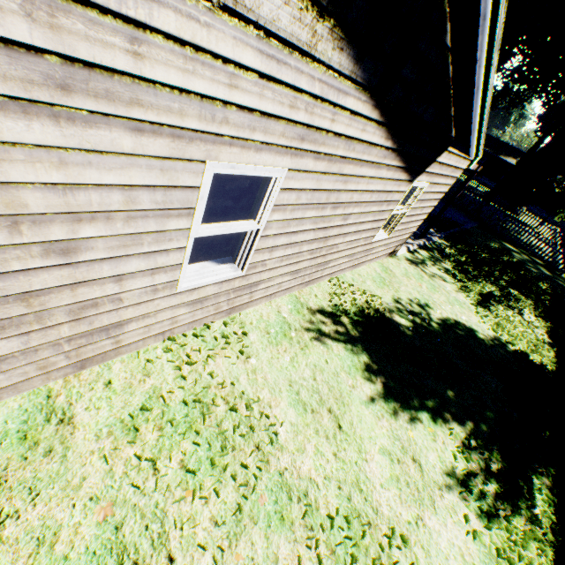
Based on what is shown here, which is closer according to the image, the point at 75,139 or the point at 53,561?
the point at 75,139

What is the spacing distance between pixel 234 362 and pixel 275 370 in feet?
2.12

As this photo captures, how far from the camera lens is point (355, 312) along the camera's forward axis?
6.08 m

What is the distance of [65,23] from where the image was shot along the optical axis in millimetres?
1375

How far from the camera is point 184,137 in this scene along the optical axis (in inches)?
84.0

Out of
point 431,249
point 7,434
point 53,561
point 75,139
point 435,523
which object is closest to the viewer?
point 75,139

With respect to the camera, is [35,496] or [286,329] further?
[286,329]

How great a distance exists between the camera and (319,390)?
430cm

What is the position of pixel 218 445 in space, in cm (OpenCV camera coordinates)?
(-73, 185, 322)

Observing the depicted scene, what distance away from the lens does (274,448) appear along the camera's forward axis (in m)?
3.43

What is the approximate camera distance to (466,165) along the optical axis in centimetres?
774

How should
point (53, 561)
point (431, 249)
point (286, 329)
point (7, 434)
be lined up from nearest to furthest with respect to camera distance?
point (53, 561), point (7, 434), point (286, 329), point (431, 249)

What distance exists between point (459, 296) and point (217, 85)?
9.57 metres

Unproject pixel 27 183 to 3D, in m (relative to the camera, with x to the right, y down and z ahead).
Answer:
(-1.54, -0.60, 1.71)

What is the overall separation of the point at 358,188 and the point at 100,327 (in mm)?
4031

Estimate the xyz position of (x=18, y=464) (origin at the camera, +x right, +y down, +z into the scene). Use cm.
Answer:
(-233, 160, 248)

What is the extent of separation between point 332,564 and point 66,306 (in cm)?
357

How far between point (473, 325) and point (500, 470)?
4.35 metres

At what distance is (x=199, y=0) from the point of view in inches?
64.7

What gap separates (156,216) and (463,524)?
5190 millimetres

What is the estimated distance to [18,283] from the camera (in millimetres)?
2088

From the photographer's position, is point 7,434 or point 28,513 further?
point 7,434

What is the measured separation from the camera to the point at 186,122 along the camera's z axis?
2072 millimetres
